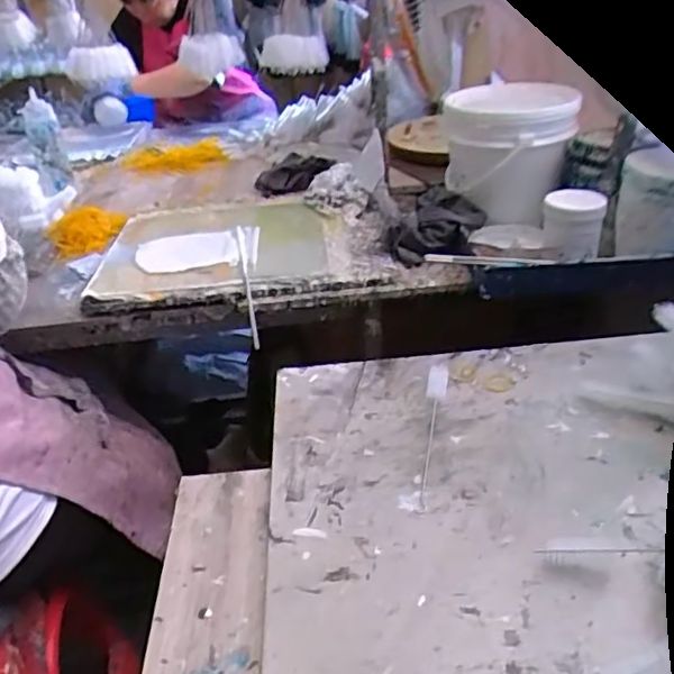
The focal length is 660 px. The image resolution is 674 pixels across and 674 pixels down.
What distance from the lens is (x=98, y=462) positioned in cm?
82.4

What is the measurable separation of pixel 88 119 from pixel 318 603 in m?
1.92

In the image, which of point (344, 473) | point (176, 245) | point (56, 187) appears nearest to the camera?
point (344, 473)

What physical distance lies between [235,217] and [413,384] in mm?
673

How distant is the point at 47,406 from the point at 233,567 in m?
0.43

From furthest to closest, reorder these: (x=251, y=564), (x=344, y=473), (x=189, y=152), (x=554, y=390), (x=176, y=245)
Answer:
(x=189, y=152) → (x=176, y=245) → (x=554, y=390) → (x=344, y=473) → (x=251, y=564)

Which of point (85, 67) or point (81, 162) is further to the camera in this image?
point (81, 162)

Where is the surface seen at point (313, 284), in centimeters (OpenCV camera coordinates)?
(-3.2, -7.4, 93.0)

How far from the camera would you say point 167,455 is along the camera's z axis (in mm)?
1054

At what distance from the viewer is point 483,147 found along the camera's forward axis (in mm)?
996

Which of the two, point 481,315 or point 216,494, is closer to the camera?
point 216,494

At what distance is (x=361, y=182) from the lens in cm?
115.5

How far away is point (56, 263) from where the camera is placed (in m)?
1.11

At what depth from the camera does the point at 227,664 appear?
0.44 metres

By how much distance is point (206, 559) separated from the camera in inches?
20.30

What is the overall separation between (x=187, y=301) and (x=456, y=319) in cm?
54.9

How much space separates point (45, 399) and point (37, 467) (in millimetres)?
118

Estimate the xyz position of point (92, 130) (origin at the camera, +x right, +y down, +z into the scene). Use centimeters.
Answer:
(-77.4, -65.3, 208.9)

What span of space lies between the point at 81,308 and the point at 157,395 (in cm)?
89.9

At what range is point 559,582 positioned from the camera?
46.0 centimetres

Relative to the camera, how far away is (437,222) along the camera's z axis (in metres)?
1.00

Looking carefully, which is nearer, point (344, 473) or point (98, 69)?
point (344, 473)

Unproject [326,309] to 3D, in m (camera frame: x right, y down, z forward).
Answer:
(-0.015, -0.040, 0.954)
